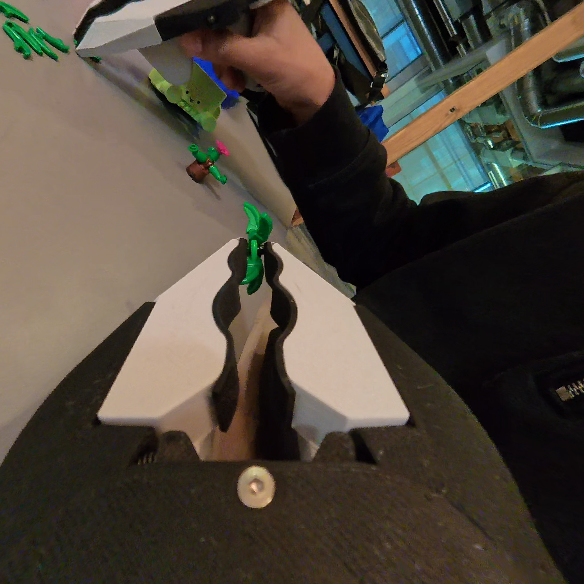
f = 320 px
The depth at the table at [7, 221] is 10.9 centimeters.
Of the two, the spot at pixel [50, 190] and the spot at pixel [95, 90], the one nearest the camera is the spot at pixel [50, 190].
Along the camera's viewing axis, the spot at pixel [567, 29] is 220.2 centimeters out.
Between the spot at pixel [50, 190] and the table at [7, 221], the distance is 3.0 centimeters.
The spot at pixel [187, 335] is at a depth of 8.2 centimeters.
